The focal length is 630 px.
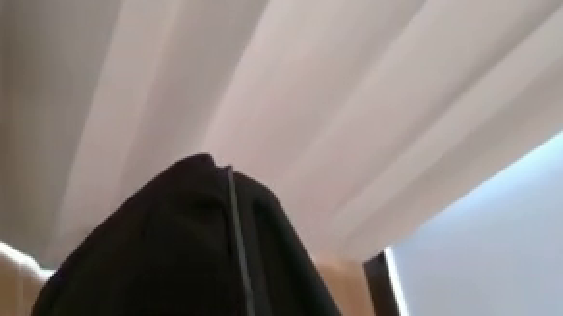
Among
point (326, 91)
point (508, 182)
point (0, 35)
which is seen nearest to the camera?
point (0, 35)

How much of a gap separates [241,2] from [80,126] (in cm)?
29.1

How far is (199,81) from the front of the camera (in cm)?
76.1

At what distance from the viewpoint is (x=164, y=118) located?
84.5cm

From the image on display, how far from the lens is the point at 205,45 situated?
2.344 ft

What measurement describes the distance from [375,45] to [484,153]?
17.07 inches

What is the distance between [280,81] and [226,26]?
0.131 meters

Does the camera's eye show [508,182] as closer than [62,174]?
No

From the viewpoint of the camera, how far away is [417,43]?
0.787m

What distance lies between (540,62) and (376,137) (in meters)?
0.237

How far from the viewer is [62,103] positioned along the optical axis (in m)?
0.771

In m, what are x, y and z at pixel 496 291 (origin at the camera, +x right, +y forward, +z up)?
(0.389, 1.204, -0.250)

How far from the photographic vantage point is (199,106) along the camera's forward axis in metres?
0.800

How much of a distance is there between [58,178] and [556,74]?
71.7 cm

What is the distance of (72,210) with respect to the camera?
1.021 meters

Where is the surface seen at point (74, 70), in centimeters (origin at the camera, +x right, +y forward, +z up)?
(-24.6, 71.6, 10.5)

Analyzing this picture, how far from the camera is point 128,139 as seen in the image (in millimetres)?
904

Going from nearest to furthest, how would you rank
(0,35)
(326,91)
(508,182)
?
(0,35) < (326,91) < (508,182)

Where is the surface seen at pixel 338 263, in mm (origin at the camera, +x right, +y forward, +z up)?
(131, 1522, -255)

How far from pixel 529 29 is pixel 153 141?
498mm

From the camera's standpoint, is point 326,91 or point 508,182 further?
point 508,182

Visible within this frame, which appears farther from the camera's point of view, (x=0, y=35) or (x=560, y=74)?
(x=560, y=74)

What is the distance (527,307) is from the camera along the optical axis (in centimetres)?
114.0
